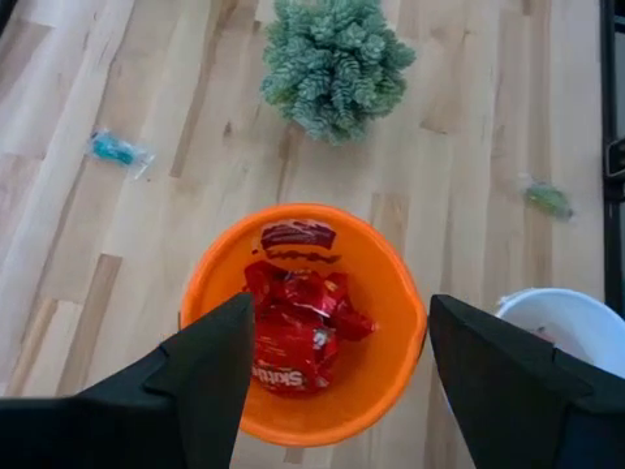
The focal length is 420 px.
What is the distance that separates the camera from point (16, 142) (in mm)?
439

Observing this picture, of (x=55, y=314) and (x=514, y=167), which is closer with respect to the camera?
(x=55, y=314)

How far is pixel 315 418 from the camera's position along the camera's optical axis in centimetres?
30.4

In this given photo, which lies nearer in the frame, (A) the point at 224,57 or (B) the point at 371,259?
(B) the point at 371,259

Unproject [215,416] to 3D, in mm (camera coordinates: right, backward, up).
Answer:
(-17, -74, -32)

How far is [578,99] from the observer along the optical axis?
0.535 m

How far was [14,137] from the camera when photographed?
0.440 m

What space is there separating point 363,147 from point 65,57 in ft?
1.162

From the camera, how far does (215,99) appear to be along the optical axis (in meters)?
0.479

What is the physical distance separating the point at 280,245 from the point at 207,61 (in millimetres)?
270

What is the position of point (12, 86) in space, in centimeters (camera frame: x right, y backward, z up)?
(-33.0, -45.5, 16.3)

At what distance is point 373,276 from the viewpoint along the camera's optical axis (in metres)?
0.344

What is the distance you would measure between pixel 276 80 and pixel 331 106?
5.6 cm

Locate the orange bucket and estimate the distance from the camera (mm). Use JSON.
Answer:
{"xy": [198, 282], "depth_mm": 291}

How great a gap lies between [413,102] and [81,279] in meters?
0.415

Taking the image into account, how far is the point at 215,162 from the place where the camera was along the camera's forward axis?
45.9cm

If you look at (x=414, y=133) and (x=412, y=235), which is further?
(x=414, y=133)

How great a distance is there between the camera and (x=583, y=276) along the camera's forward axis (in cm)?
47.0
